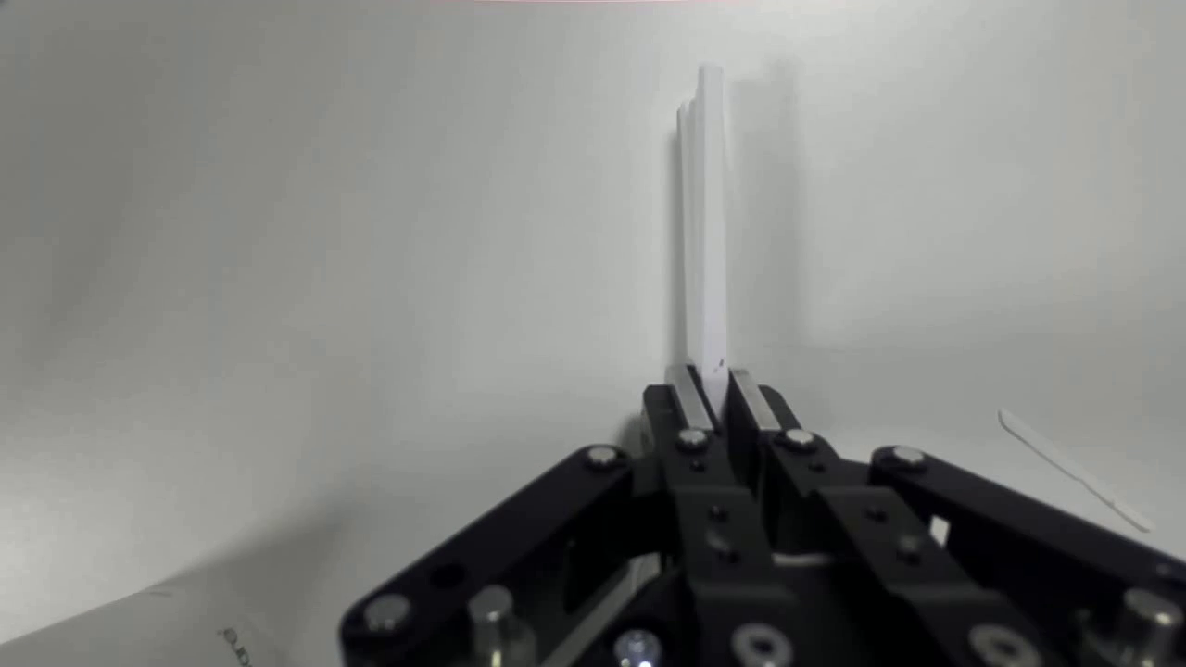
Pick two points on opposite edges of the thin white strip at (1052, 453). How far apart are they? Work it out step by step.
Real size ≈ 4.9 cm
Opposite edges: (998, 412), (1153, 529)
Size in pixels = √((1153 − 998)² + (529 − 412)²) = 194 px
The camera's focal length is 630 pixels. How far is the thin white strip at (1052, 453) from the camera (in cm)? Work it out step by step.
Distance from the camera = focal length × real size / size in pixels = 630 × 4.9 / 194 = 15.9 cm
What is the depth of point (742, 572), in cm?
8.1
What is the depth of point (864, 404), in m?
0.170
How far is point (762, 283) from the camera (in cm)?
17.2
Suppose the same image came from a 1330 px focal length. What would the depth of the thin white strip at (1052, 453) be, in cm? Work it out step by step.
Distance from the camera = focal length × real size / size in pixels = 1330 × 4.9 / 194 = 33.6 cm
